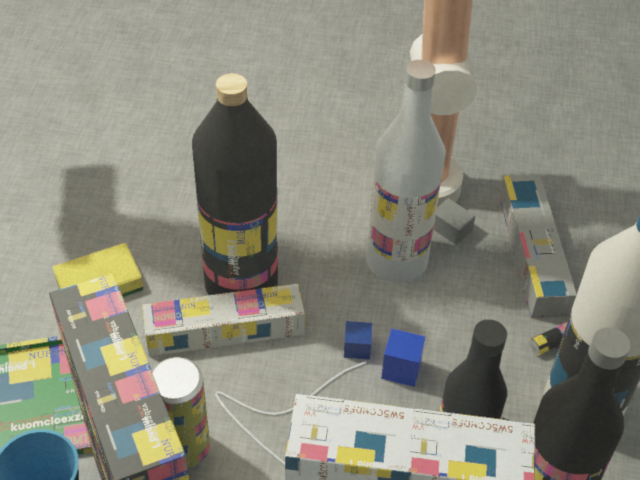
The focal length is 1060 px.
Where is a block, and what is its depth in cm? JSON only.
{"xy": [403, 357], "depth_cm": 115.2}
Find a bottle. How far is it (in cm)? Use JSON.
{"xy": [236, 192], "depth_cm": 109.4}
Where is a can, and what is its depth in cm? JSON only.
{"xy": [185, 405], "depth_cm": 101.9}
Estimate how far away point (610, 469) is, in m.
1.124
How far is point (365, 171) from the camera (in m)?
1.401
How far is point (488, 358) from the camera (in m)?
0.957
